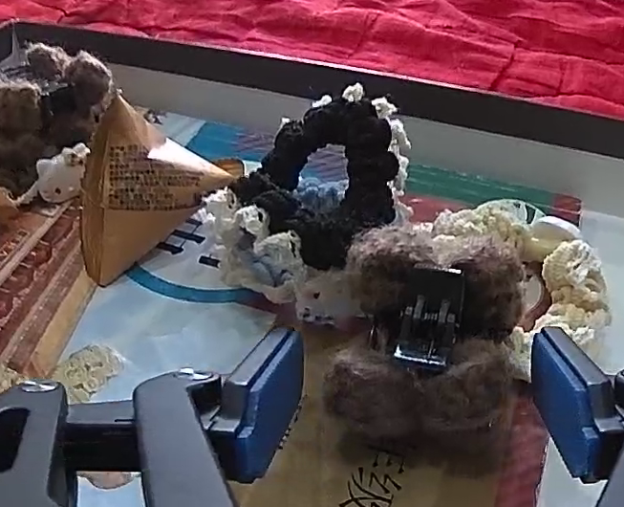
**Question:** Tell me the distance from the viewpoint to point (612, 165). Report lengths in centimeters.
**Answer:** 24.7 centimeters

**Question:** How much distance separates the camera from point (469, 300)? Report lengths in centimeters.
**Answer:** 16.7 centimeters

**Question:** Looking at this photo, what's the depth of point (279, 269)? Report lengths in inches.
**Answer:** 8.0 inches

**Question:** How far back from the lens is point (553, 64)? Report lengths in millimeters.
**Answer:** 368 millimeters

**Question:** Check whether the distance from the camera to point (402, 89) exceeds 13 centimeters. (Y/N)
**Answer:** Y

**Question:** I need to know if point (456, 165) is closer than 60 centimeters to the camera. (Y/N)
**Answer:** Y

